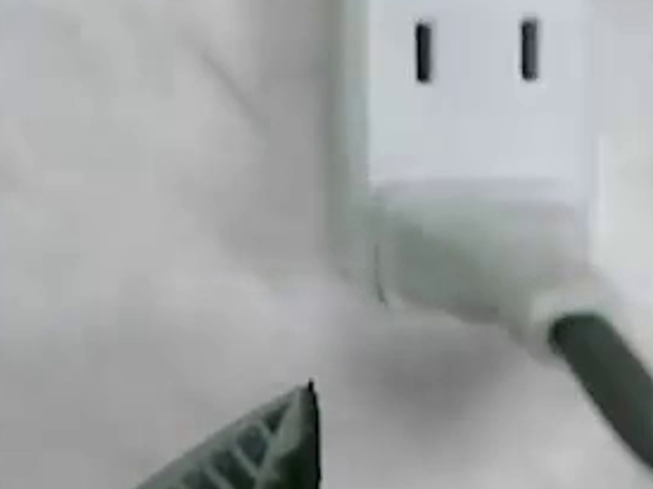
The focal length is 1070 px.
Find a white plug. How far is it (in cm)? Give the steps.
Position in the image: (466, 148)
Edge pixels: (339, 87), (588, 73)
Size in pixels = sqrt((588 - 339)**2 + (87 - 73)**2) = 249 px
Actual size ~ 3.2 cm
Distance from the camera = focal length * actual size / size in pixels = 1070 * 3.2 / 249 = 13.8 cm
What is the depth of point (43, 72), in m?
0.149
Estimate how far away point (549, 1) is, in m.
0.130
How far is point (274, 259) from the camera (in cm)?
15.3
